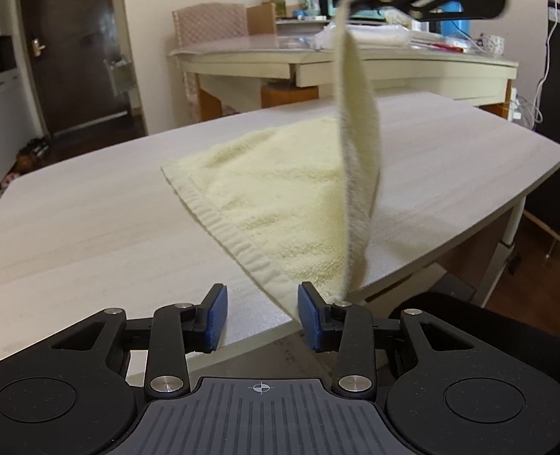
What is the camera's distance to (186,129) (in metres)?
0.452

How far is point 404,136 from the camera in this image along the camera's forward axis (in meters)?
0.383

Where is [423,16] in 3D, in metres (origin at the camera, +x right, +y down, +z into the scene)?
(0.112, -0.157, 0.185)

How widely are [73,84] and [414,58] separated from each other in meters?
3.317

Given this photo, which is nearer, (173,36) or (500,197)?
(500,197)

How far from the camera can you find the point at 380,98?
0.545m

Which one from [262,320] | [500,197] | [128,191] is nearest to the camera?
[262,320]

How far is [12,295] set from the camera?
0.181 meters

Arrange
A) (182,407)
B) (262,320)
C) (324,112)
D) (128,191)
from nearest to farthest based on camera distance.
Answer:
(182,407)
(262,320)
(128,191)
(324,112)

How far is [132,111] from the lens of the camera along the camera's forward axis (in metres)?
2.817

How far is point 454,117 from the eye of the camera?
45.1 cm

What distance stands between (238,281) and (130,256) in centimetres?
8.9

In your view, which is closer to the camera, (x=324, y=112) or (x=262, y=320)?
(x=262, y=320)

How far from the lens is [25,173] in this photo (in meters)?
2.021

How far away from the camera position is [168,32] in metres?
1.552

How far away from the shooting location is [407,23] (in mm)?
1116

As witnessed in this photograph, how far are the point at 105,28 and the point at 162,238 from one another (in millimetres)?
3383

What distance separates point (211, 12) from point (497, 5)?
1.799m

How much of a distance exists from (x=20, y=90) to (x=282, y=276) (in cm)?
345.3

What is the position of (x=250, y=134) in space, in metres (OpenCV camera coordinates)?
(-0.036, -0.115, 0.382)

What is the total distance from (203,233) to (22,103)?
3324mm

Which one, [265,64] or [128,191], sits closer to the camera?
[128,191]

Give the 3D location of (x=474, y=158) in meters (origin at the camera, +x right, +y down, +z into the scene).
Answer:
(0.235, -0.080, 0.328)
